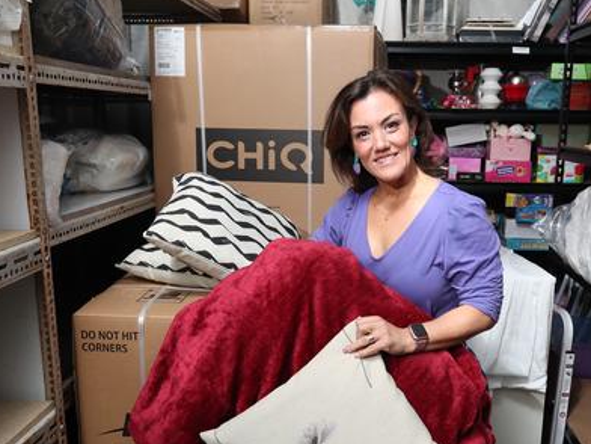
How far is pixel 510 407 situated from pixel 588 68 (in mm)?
1821

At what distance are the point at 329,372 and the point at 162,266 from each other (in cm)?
70

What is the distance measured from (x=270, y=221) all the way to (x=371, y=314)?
2.12 ft

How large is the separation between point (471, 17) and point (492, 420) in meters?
2.16

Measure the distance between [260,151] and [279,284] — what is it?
2.89 ft

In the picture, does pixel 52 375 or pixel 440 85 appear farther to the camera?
pixel 440 85

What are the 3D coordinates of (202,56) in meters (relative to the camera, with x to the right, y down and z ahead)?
(-0.30, -0.53, 1.76)

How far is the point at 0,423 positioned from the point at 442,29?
2.38 meters

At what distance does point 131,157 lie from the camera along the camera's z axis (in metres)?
1.76

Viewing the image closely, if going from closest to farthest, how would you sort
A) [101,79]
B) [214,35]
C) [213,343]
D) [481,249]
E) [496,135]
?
1. [213,343]
2. [481,249]
3. [101,79]
4. [214,35]
5. [496,135]

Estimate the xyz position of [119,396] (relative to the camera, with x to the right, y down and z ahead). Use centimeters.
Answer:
(-41, 41, 132)

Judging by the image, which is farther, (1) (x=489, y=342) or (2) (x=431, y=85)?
(2) (x=431, y=85)

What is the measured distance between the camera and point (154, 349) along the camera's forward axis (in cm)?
130

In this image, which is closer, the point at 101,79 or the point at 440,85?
the point at 101,79

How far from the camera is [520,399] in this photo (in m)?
1.58

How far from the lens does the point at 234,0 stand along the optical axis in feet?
7.45

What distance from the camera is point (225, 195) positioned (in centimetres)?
159

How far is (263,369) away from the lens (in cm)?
99

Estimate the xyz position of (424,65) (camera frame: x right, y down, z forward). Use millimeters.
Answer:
(725, -877, 2967)

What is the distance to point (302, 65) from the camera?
1.73 m

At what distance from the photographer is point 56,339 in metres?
1.22

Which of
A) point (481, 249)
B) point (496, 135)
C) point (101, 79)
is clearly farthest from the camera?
point (496, 135)

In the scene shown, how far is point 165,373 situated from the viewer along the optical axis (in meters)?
1.00
